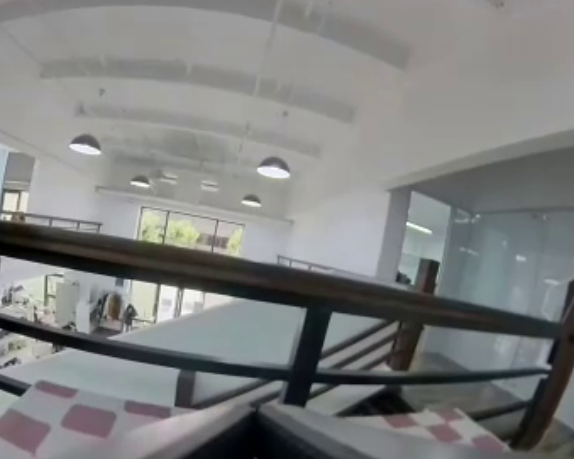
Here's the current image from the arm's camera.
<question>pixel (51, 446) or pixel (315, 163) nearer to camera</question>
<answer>Pixel (51, 446), it seems.</answer>
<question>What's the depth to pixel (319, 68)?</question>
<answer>I'd estimate 10.5 ft.</answer>
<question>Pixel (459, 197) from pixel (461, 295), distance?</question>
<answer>They're about 4.9 ft apart.</answer>
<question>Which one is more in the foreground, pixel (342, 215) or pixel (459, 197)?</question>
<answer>Pixel (459, 197).</answer>
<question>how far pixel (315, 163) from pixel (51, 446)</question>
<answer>The distance is about 17.4 ft.</answer>
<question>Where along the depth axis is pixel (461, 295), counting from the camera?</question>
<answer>11.9 ft.</answer>
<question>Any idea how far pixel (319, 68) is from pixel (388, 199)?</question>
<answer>Best guess: 6.2 ft.</answer>
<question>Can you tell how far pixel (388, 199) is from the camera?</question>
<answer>It's 11.1 ft away.</answer>
